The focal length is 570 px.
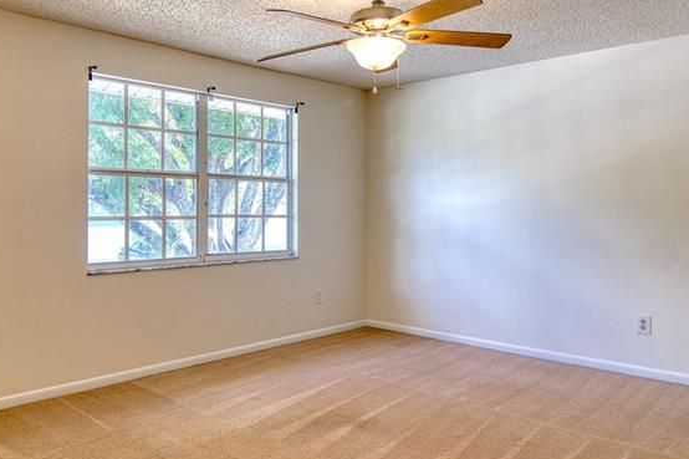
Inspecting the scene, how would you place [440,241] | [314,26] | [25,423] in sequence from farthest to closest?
[440,241] > [314,26] > [25,423]

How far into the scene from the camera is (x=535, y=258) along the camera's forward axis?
481 centimetres

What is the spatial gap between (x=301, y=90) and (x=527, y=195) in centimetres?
215

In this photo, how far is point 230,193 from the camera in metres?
4.63

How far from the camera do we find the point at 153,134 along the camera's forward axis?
403cm

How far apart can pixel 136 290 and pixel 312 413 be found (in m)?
1.53

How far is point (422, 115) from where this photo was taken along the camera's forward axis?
17.7 ft

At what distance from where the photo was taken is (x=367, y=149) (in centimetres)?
582

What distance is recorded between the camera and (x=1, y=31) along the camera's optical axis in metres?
3.16

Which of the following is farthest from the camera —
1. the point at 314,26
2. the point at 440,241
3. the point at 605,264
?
the point at 440,241

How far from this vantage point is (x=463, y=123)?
16.9 feet

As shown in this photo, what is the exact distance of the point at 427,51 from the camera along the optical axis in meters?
4.27

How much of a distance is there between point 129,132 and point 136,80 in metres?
0.38

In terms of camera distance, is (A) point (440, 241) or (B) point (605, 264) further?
(A) point (440, 241)

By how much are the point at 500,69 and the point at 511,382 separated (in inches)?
100

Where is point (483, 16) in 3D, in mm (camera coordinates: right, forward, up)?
(843, 3576, 1326)

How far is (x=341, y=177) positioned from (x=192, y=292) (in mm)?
2000

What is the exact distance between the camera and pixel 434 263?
17.7 feet

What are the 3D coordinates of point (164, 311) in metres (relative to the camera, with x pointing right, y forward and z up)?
(-1.34, 4.08, -0.60)

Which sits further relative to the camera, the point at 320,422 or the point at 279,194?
the point at 279,194

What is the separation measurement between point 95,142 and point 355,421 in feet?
8.08

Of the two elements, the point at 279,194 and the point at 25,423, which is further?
the point at 279,194

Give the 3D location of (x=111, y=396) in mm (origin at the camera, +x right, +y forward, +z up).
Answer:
(-1503, 3526, -1065)
